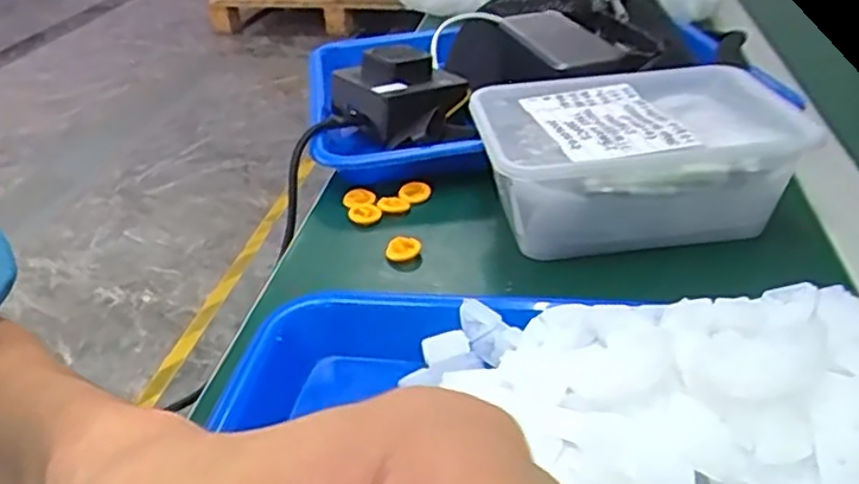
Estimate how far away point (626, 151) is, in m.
0.38
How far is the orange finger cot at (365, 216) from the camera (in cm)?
45.2
